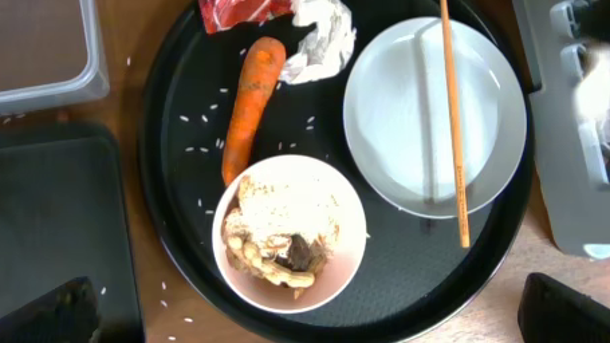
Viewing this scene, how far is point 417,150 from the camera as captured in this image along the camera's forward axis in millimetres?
418

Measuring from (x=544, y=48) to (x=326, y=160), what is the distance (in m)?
0.24

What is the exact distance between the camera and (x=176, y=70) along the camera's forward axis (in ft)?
1.21

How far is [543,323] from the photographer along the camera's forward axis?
0.288 ft

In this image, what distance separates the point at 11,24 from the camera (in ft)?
1.14

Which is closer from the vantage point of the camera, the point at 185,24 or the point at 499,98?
the point at 185,24

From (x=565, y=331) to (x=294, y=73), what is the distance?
0.33 metres

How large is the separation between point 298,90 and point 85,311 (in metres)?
0.32

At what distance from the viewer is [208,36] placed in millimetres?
376

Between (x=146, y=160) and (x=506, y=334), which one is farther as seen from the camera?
(x=506, y=334)

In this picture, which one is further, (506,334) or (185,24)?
(506,334)

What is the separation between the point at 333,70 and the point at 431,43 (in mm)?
109

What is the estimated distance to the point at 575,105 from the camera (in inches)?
15.36

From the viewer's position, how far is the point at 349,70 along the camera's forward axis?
0.41 meters

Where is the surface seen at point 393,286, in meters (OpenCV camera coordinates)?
(0.083, 0.107, 0.412)

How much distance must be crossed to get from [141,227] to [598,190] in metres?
0.40

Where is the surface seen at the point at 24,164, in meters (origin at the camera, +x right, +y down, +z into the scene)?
(-0.221, -0.006, 0.346)

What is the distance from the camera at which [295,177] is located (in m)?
0.35

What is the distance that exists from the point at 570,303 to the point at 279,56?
1.032ft

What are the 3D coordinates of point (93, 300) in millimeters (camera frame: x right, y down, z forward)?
(-46, 28, 98)

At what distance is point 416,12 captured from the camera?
42.1 centimetres
